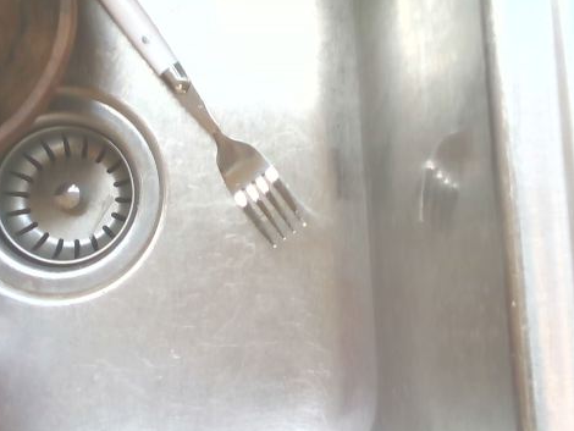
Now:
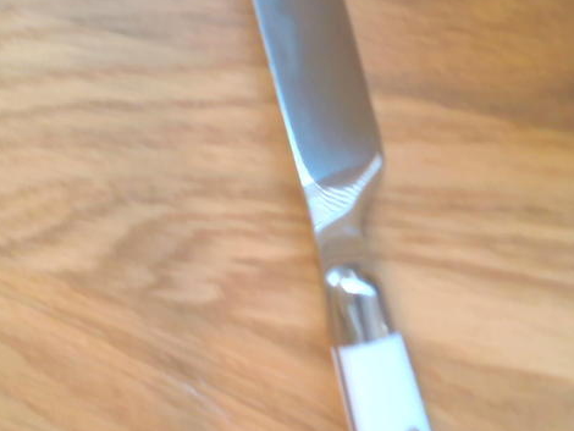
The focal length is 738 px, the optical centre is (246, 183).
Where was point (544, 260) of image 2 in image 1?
out of view
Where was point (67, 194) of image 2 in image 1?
out of view
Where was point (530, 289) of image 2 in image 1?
out of view
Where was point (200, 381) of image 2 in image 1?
out of view
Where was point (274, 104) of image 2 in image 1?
out of view
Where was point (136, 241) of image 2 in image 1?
out of view
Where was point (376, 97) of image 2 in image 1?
out of view
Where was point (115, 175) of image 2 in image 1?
out of view
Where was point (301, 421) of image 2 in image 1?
out of view
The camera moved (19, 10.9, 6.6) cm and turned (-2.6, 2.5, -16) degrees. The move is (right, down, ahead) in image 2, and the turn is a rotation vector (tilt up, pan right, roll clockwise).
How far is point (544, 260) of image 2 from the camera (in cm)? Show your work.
Same point in image 1: out of view, so can't triangulate
Depth ~ 15.3 cm
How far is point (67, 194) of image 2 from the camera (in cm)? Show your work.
Same point in image 1: out of view, so can't triangulate
Depth ~ 14.9 cm
